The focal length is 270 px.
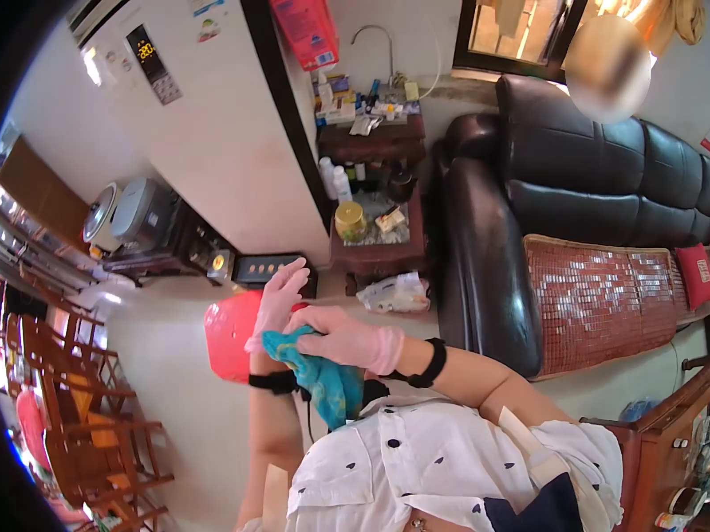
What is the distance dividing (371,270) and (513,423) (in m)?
0.780

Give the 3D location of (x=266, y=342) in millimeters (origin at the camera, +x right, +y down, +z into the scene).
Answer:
(-101, 85, 288)

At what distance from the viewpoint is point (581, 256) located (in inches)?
34.81

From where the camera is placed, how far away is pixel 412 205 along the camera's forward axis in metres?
0.979

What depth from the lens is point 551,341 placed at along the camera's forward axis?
0.803m

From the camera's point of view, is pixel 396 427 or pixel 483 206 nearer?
pixel 396 427

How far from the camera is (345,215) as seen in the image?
85.5 centimetres

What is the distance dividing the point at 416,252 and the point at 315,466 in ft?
2.546

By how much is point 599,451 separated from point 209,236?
4.890 feet

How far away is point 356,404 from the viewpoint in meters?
0.389

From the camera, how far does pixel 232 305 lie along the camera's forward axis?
97.5 cm

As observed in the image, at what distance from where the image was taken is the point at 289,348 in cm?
28.7

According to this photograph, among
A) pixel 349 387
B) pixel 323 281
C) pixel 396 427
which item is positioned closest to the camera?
pixel 396 427

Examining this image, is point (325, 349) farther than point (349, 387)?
No

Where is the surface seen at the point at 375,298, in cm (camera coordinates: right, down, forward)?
(8.4, 13.2, 110.2)

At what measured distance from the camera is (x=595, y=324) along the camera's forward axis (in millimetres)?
785

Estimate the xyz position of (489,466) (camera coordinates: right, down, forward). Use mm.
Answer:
(110, 177, 170)

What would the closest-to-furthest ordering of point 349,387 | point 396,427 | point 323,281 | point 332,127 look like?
point 396,427, point 349,387, point 332,127, point 323,281

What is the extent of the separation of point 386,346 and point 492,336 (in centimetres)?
48.3

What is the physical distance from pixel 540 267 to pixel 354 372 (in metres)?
0.909

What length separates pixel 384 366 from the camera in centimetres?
32.0

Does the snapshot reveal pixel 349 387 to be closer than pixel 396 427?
No

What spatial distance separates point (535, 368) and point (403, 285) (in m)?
0.595
